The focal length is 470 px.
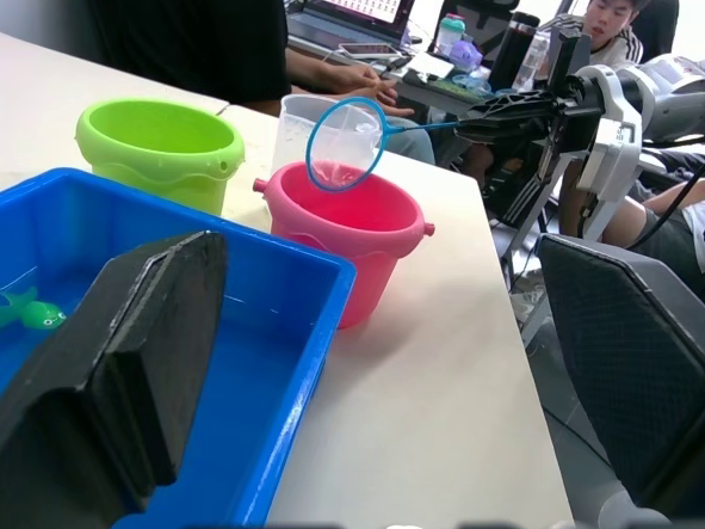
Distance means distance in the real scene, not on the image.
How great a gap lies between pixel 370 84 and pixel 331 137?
80.4 centimetres

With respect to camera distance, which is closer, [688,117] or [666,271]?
[666,271]

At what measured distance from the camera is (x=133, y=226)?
0.292 m

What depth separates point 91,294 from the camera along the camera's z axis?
6.5cm

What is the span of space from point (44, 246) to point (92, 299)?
0.271 metres

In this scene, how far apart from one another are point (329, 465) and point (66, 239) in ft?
0.716

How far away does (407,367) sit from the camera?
342 mm

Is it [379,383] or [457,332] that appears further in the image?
[457,332]

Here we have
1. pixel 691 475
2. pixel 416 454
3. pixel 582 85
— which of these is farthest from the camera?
pixel 582 85

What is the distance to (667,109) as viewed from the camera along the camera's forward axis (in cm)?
37.8

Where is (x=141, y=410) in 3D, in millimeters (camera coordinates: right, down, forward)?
(-28, 19, 62)

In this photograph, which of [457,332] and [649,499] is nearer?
[649,499]

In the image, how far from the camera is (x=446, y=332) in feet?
1.270

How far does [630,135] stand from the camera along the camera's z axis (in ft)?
1.107

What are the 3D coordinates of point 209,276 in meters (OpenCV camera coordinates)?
(-0.026, 0.002, 0.086)

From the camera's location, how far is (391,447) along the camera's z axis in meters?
0.281

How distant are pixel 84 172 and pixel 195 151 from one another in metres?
0.120

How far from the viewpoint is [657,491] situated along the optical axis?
66mm

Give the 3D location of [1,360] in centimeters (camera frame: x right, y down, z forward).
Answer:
(-18.3, 5.0, 24.3)

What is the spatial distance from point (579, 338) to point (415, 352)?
0.280m

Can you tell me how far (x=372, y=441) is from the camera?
281 millimetres

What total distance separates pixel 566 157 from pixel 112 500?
0.407 metres

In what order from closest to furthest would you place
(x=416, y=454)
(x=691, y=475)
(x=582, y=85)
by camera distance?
(x=691, y=475) < (x=416, y=454) < (x=582, y=85)
